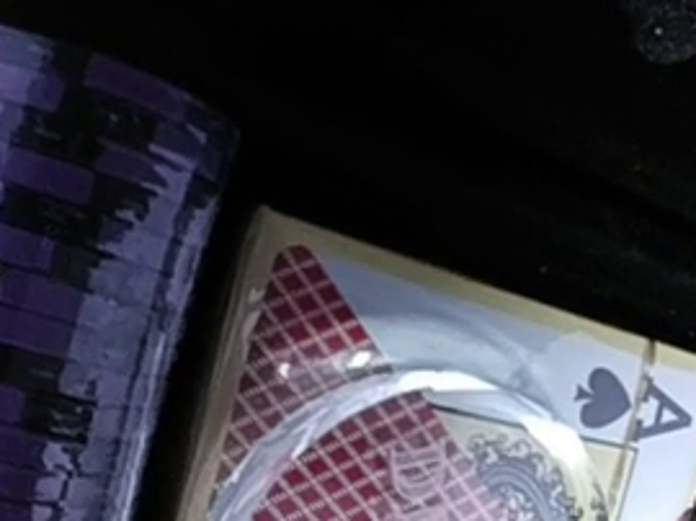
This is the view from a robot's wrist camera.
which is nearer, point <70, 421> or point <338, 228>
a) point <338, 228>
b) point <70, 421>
b
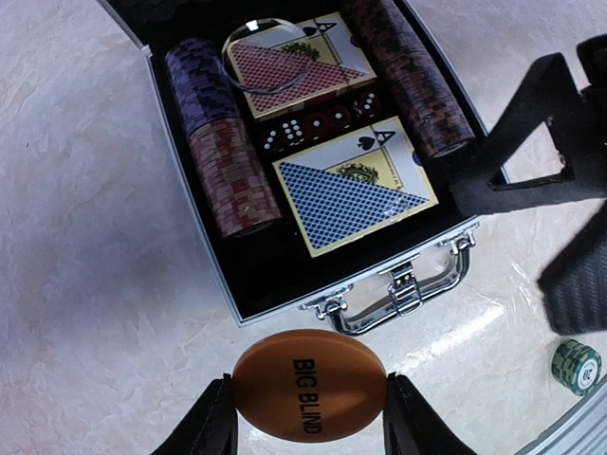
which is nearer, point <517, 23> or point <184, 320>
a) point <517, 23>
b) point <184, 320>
b
